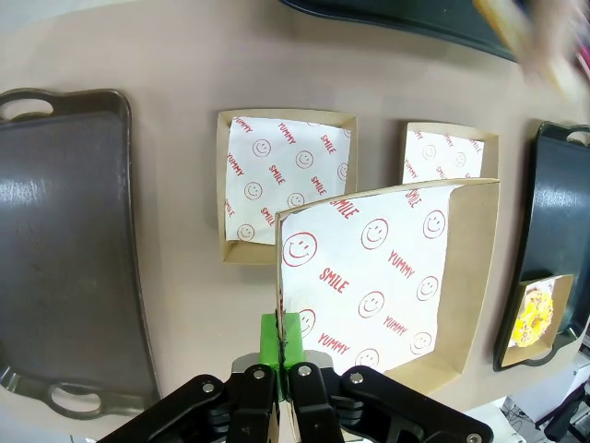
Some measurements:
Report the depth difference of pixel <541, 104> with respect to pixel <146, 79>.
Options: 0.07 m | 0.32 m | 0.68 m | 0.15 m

0.07 m

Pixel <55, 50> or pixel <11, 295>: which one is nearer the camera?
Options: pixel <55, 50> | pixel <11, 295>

pixel <55, 50>

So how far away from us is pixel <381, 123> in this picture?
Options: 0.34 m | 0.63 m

0.34 m

